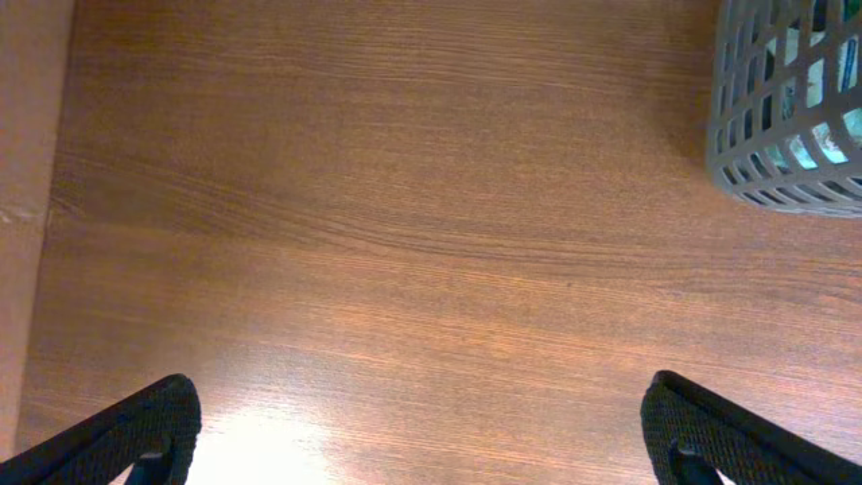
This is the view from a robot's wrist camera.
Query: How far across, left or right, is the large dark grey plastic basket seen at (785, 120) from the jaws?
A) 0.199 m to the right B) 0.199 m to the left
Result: A
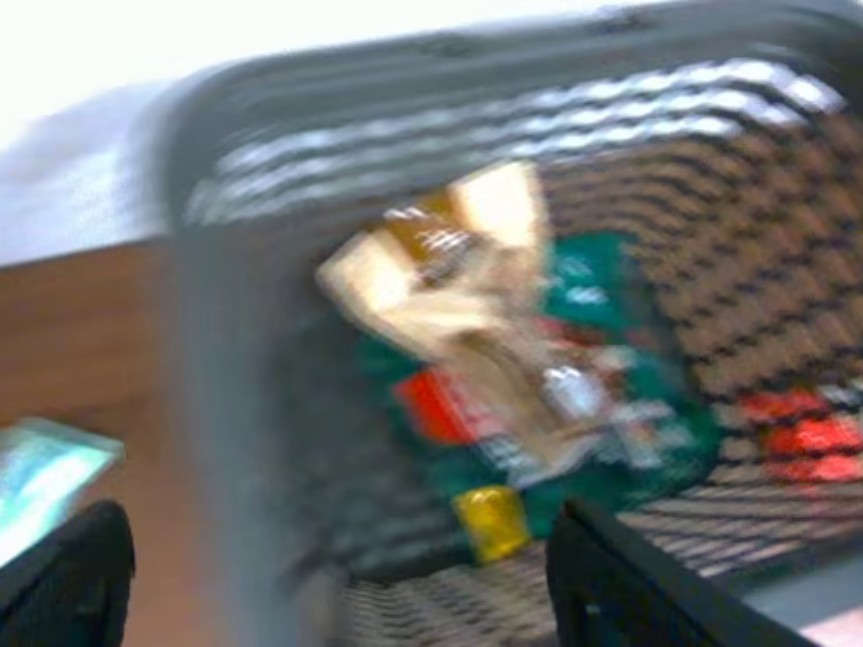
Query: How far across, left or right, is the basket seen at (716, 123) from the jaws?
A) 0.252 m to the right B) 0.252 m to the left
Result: A
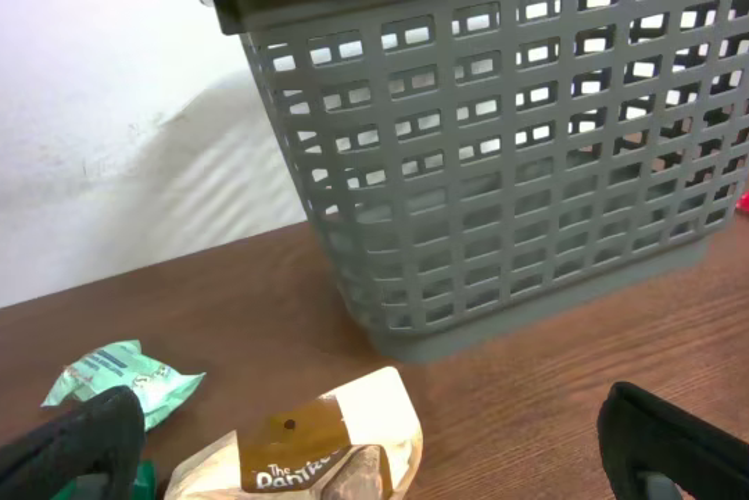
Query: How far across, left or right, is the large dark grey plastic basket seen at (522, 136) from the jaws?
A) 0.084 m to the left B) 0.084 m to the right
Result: B
